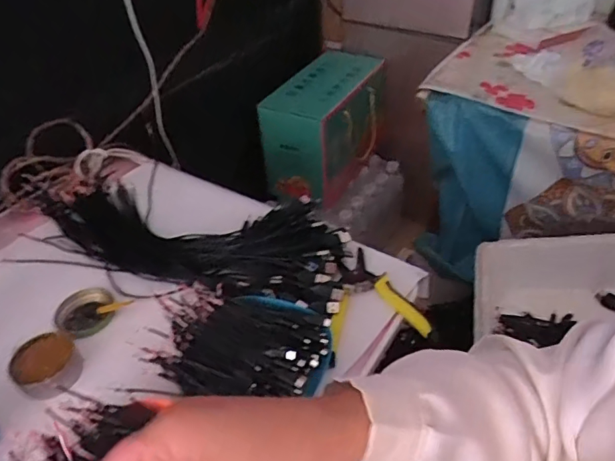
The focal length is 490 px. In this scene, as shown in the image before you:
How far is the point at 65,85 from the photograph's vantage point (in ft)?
2.967

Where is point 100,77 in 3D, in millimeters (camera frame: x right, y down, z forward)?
(-374, -278, 880)

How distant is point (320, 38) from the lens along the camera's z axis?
1.235 metres

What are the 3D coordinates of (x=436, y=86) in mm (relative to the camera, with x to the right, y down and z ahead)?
(228, -255, 862)

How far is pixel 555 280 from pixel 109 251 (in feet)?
2.315

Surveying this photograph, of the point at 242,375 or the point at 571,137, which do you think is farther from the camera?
the point at 571,137

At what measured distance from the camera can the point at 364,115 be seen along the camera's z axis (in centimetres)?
112.2

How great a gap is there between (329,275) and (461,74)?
533 mm

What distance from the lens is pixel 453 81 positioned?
854 mm

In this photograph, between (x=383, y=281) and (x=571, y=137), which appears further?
(x=571, y=137)

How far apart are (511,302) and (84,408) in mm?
692

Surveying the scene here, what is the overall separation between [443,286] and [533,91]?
0.402 m

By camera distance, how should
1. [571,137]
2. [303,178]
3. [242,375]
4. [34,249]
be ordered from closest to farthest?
[242,375], [34,249], [571,137], [303,178]

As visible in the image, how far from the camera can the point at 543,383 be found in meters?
0.319

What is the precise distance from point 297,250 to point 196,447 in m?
0.348

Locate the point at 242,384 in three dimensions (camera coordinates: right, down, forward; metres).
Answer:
(-0.060, 0.142, 0.448)

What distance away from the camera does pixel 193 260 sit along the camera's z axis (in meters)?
0.584

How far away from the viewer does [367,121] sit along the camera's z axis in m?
1.146

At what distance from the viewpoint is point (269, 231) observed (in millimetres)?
598

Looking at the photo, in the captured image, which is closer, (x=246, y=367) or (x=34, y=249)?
(x=246, y=367)

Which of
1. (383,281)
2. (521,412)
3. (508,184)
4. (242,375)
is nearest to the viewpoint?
(521,412)

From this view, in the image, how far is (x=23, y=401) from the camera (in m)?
0.489

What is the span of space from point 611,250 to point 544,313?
15.1cm
